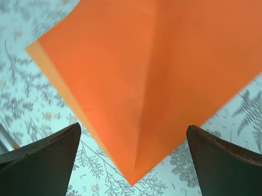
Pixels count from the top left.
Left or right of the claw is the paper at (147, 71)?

right

